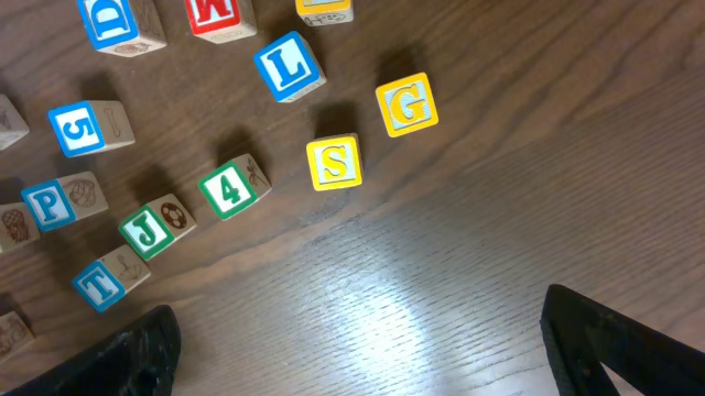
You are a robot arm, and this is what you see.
- Give me the width of the yellow cube at (404, 95), please. Reply in plain English.
- 2.9 centimetres
- From the camera's point of view, which is nearer: the small wooden cube at (160, 223) or the red-lettered cube at (221, 18)? Reply in plain English.
- The closer one is the red-lettered cube.
- Find the distance between the yellow cube at (404, 95) and the camera. Reply in plain English.
- I'd say 20.3 centimetres.
